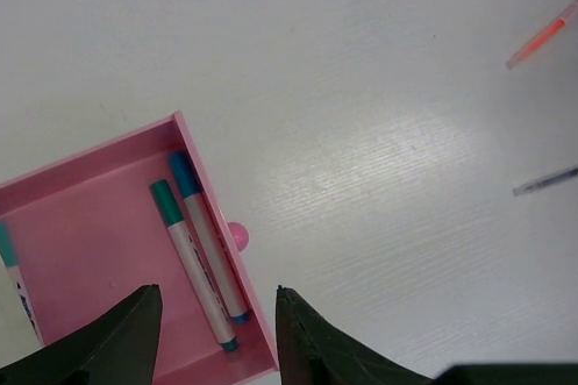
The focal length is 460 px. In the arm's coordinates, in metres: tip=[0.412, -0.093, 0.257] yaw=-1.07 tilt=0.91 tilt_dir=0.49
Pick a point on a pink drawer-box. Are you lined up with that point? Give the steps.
Pink drawer-box: at (81, 216)
Spot straight below the gripper: (220, 277)
Error right in the image ≈ -0.093 m
Error up in the image ≈ 0.041 m
Image right, in the arm's axes = (cos(yaw), sin(yaw)) = (cos(-1.07), sin(-1.07)) = (0.480, -0.877)
Image up, in the arm's axes = (-sin(yaw), cos(yaw)) = (0.877, 0.480)
Move = error right · image right + error up · image up = -0.093 · (0.480, -0.877) + 0.041 · (0.877, 0.480) = (-0.009, 0.101) m
Goal = tip + move = (0.412, -0.093) + (-0.009, 0.101) = (0.403, 0.008) m
Length of the move = √((-0.009)² + 0.101²) = 0.101 m
Lined up (within 0.02 m)? 0.101 ≥ 0.02, so no
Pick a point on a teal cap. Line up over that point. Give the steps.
Teal cap: at (164, 198)
Spot straight below the gripper: (220, 277)
Error right in the image ≈ -0.037 m
Error up in the image ≈ 0.052 m
Image right, in the arm's axes = (cos(yaw), sin(yaw)) = (cos(-1.07), sin(-1.07)) = (0.480, -0.877)
Image up, in the arm's axes = (-sin(yaw), cos(yaw)) = (0.877, 0.480)
Move = error right · image right + error up · image up = -0.037 · (0.480, -0.877) + 0.052 · (0.877, 0.480) = (0.028, 0.057) m
Goal = tip + move = (0.412, -0.093) + (0.028, 0.057) = (0.440, -0.036) m
Length of the move = √(0.028² + 0.057²) = 0.064 m
Lined up before moving (within 0.02 m)? 0.064 ≥ 0.02, so no
